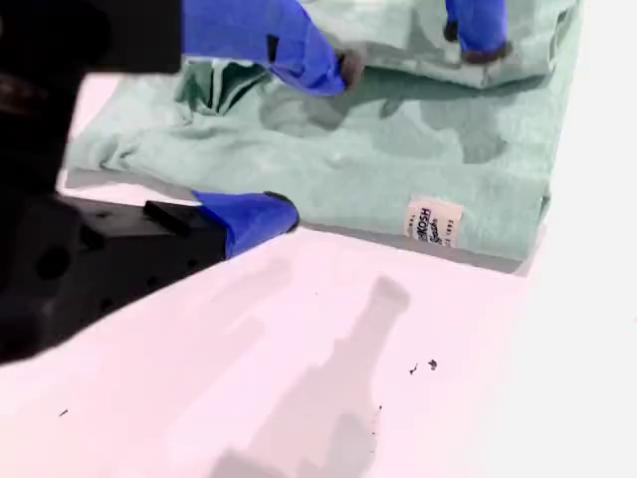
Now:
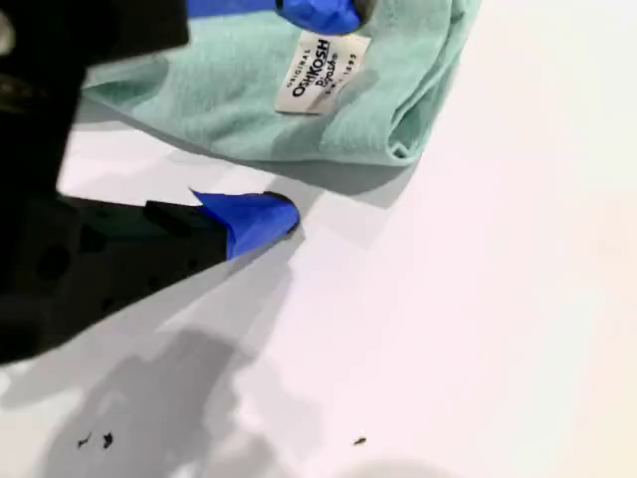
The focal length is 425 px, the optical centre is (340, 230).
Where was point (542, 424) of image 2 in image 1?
out of view
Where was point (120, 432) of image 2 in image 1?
[439, 358]
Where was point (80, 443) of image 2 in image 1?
[410, 373]
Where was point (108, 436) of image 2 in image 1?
[431, 363]
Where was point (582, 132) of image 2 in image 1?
out of view
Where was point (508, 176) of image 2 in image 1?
out of view
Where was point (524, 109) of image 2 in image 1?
out of view
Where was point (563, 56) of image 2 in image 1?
out of view
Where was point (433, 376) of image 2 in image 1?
out of view
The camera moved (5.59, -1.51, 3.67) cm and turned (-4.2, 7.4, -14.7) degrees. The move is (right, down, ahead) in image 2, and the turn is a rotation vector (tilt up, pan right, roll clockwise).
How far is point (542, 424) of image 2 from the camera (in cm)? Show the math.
In image 1: out of view, so can't triangulate
Depth ≈ 8.7 cm
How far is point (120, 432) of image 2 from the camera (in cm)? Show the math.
In image 1: (439, 358)
Lens distortion: too large to triangulate
Depth ≈ 10.7 cm
